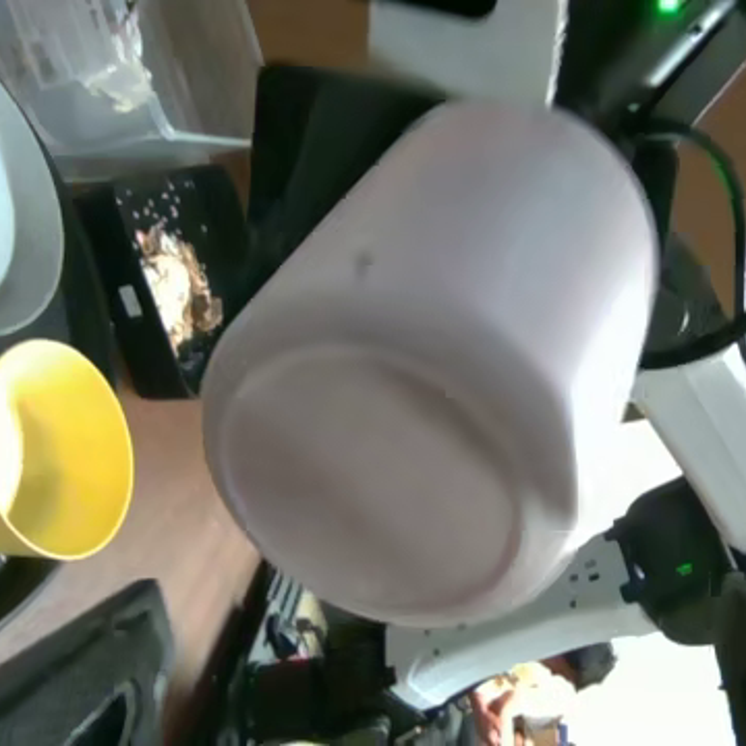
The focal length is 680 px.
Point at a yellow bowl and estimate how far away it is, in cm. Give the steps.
Pixel: (23, 448)
Opposite edges: (24, 342), (24, 554)
Span in the image = 554 − 342 = 212 px
Actual span ≈ 11.1 cm
Distance from the camera = focal length × actual span / span in the image = 680 × 11.1 / 212 = 35.6 cm
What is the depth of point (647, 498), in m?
0.45
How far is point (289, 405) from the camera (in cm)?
9.0
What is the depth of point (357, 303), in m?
0.08
